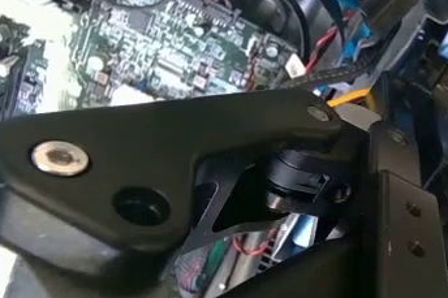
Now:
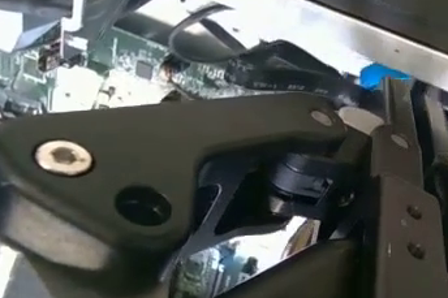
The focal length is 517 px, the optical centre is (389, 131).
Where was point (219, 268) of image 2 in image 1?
hidden
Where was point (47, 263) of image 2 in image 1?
on the gripper
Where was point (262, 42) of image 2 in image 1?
out of view
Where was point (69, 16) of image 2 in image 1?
out of view
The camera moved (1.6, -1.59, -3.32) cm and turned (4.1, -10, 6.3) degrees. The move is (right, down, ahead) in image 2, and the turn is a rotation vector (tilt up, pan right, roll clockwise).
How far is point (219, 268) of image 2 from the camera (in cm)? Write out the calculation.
In image 1: hidden, so can't triangulate
Depth by eye ≈ 40.2 cm
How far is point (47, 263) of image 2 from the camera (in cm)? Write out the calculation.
In image 1: it moves with the camera, so can't triangulate
Depth by eye ≈ 6.3 cm
